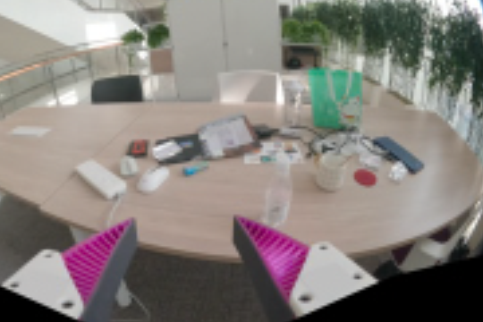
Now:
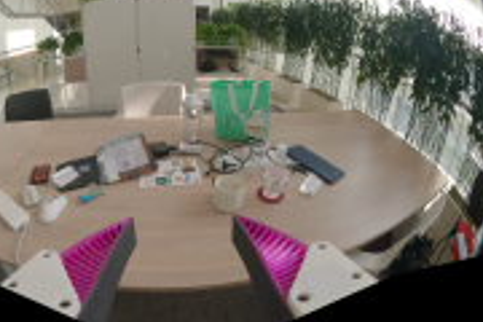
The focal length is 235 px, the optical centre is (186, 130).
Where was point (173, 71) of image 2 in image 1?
[259, 66]
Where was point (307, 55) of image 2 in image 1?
[385, 55]
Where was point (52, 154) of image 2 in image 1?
[150, 130]
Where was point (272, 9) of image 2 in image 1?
[350, 7]
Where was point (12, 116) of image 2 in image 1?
[99, 99]
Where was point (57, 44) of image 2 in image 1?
[143, 36]
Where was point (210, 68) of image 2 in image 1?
[296, 65]
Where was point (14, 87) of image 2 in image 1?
[96, 77]
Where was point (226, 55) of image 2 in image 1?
[311, 52]
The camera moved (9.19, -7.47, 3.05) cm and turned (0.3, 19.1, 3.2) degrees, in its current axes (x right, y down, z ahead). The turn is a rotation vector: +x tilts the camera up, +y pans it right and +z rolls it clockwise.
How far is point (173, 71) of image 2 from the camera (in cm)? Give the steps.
Same point in image 1: (259, 66)
Lens distortion: small
Corrected for the turn = (259, 66) rotated by (-0.3, -19.1, -3.2) degrees = (175, 68)
Disparity in y = 68 - 71 = -3 px, too small to triangulate
Depth ≈ 318.9 cm
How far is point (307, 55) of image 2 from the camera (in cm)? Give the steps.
Same point in image 1: (385, 55)
Lens distortion: too large to triangulate
Depth ≈ 320.8 cm
